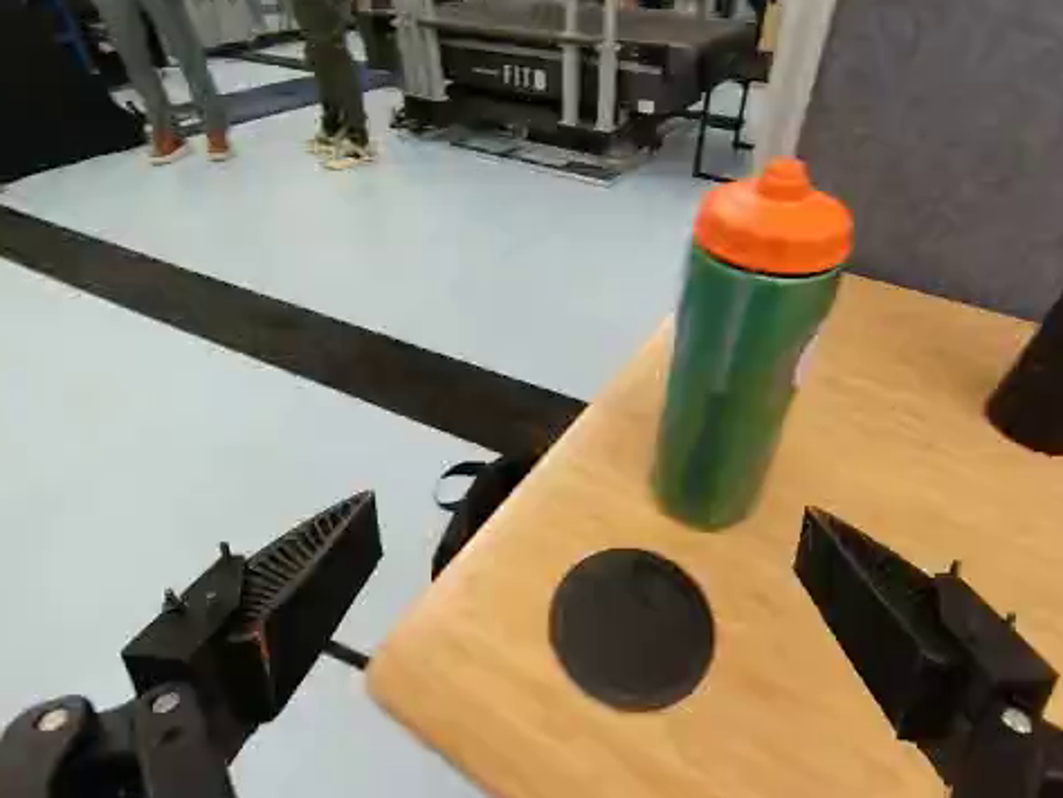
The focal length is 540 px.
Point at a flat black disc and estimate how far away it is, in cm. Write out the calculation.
Position in the image: (630, 628)
Edge pixels: (549, 630), (713, 630)
Apparent size = 713 - 549 = 164 px
True size ≈ 8.9 cm
Distance from the camera = focal length * true size / apparent size = 540 * 8.9 / 164 = 29.3 cm
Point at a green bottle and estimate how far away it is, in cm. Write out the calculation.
Position in the image: (729, 354)
Edge pixels: (674, 320), (798, 361)
Apparent size = sqrt((798 - 674)^2 + (361 - 320)^2) = 131 px
True size ≈ 6.2 cm
Distance from the camera = focal length * true size / apparent size = 540 * 6.2 / 131 = 25.6 cm
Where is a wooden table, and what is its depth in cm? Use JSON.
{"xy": [924, 484], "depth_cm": 38.0}
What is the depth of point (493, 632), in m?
0.288
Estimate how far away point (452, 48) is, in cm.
268.8
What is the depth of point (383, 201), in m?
2.427
